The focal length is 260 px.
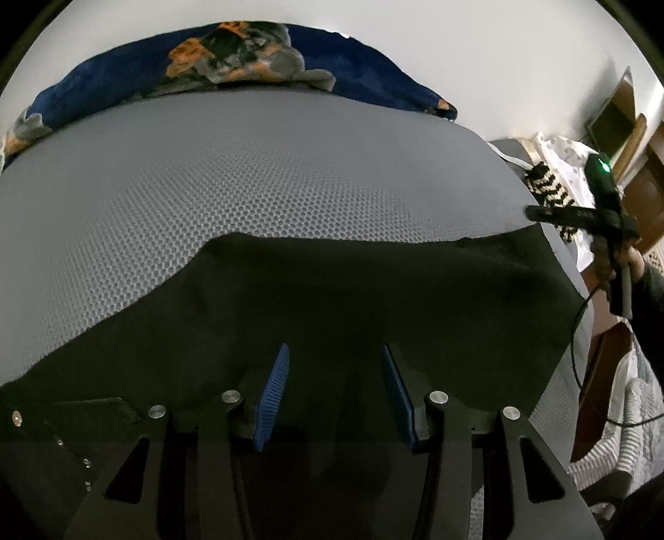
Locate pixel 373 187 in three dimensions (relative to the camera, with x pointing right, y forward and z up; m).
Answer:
(0.043, 0.259, 0.100)

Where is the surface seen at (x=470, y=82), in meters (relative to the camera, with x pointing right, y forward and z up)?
(0.391, 0.484, 0.562)

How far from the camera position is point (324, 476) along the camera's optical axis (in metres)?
0.106

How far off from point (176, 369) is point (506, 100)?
1.022 meters

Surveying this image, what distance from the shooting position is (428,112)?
481 mm

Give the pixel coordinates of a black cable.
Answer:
(572, 357)

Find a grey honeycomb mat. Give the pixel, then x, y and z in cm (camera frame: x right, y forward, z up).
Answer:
(248, 175), at (-7.9, 21.5, 9.8)

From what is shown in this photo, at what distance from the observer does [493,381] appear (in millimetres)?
162

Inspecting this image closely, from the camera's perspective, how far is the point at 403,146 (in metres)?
0.339

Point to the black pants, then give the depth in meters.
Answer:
(332, 299), 0.159 meters

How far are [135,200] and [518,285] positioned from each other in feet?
1.236

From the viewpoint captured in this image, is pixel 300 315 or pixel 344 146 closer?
pixel 300 315

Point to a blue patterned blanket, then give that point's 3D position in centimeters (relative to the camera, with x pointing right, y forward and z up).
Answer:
(233,70), at (-15.7, 27.7, 32.9)

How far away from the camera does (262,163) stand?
22.8 centimetres

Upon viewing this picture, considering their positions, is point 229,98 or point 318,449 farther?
point 229,98

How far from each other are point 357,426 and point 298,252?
11.2cm

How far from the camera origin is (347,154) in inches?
10.94

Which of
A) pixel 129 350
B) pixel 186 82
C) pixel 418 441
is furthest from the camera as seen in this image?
pixel 186 82

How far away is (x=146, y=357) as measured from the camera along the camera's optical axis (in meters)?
0.105

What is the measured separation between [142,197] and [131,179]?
0.036 metres

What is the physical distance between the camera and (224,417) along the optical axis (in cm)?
6.4
